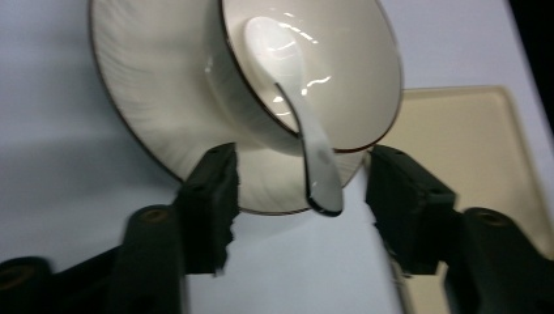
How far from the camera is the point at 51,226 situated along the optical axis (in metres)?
0.12

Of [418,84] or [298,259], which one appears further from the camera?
[418,84]

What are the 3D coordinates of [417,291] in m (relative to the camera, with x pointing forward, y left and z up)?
(0.246, -0.122, -0.117)

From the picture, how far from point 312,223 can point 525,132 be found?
0.51 meters

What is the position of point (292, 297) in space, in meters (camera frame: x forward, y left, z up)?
(0.178, -0.009, -0.089)

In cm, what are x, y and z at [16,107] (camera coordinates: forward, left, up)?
(12.4, 11.4, 2.2)

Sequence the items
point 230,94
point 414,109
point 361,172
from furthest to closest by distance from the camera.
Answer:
point 414,109
point 361,172
point 230,94

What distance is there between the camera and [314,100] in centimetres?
18.5

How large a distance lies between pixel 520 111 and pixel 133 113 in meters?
0.62

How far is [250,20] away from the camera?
0.539 ft

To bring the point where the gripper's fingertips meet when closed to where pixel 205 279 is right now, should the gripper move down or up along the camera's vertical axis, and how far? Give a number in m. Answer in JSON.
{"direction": "down", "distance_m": 0.058}

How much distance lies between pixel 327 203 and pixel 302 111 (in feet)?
0.14

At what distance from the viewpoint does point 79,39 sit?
0.14 m

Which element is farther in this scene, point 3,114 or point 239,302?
point 239,302

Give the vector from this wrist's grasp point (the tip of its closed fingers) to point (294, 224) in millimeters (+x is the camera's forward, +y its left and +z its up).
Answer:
(77, -2, -38)

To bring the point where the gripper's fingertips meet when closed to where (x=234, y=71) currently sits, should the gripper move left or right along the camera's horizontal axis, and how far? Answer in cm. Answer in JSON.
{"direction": "left", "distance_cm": 2.6}

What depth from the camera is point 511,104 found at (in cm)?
44.4

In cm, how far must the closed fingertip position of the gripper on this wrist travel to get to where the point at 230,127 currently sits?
7.3

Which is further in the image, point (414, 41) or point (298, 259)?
point (414, 41)

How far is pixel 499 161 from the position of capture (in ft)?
1.31

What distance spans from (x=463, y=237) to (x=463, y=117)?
0.36 m

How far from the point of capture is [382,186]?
0.306ft

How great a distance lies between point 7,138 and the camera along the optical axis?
120mm

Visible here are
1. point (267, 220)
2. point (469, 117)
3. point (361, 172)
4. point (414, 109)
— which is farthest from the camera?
point (469, 117)

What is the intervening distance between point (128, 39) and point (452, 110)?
0.36 metres

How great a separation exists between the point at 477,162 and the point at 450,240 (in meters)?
0.35

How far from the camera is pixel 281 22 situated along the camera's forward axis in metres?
0.17
